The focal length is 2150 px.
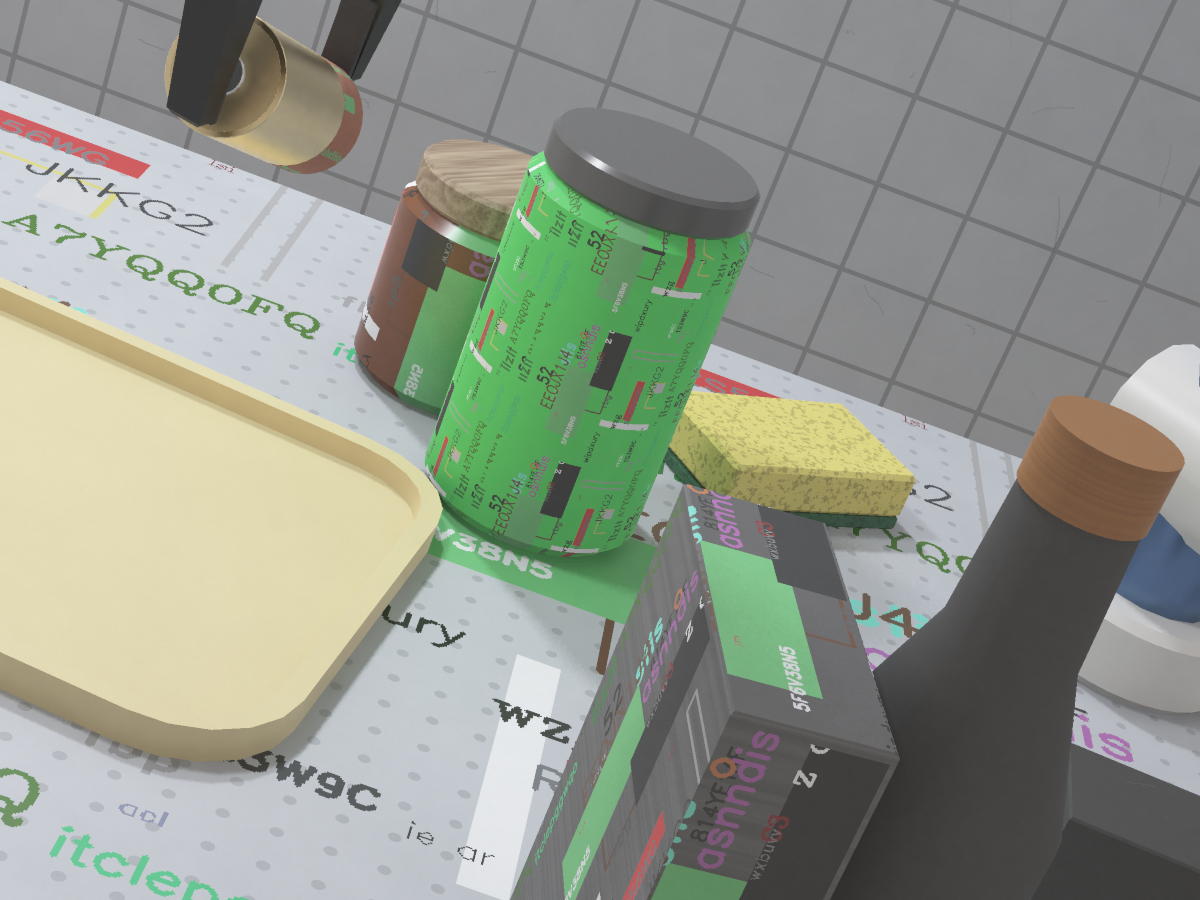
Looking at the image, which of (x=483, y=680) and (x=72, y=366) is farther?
(x=72, y=366)

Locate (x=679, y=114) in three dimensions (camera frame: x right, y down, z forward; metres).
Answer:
(0.043, -0.182, 1.171)

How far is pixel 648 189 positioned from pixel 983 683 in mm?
325

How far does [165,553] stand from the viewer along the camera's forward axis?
71.4 cm

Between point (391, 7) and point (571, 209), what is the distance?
0.28 meters

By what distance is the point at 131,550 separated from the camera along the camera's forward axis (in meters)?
0.71

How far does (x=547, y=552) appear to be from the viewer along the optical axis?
0.81m

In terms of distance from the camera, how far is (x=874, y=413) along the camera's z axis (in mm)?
1047

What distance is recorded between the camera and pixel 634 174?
2.449ft

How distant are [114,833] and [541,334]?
0.843ft

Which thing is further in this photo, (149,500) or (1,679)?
(149,500)

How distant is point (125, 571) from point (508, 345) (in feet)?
0.54

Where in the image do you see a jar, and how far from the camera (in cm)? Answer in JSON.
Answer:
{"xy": [591, 332], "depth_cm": 76.2}

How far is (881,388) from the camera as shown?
1.23 meters

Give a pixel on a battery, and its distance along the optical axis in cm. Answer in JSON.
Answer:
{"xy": [285, 104], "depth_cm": 43.1}

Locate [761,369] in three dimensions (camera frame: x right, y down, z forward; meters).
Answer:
(0.078, -0.039, 1.046)

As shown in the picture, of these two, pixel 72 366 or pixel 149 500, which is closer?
pixel 149 500

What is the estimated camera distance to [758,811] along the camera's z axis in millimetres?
432

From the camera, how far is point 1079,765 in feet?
2.23
